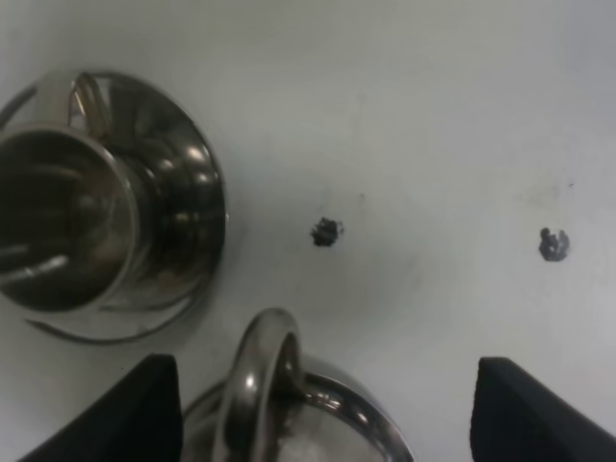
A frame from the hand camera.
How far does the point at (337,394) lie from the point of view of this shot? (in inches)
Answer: approximately 7.6 inches
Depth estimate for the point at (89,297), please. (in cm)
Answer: approximately 17.5 centimetres
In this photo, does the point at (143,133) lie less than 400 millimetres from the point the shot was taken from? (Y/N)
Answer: Y
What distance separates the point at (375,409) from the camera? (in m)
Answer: approximately 0.197 metres
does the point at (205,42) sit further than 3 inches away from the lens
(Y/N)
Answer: Y
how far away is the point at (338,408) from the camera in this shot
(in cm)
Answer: approximately 18.5 centimetres
